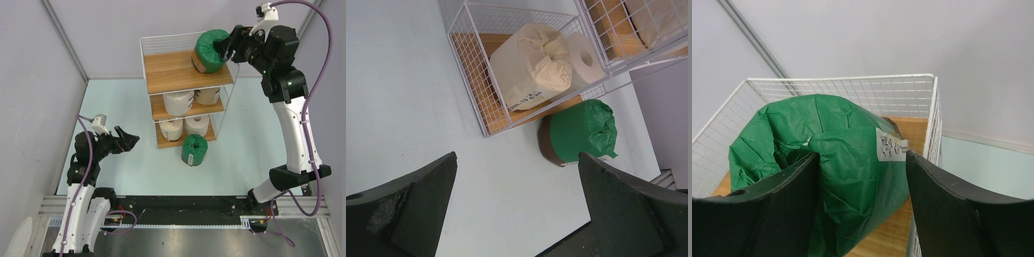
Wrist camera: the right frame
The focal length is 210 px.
> Should you shift left or right to be lined up with the roll at (836, 160)?
(a) left
(b) right
(a)
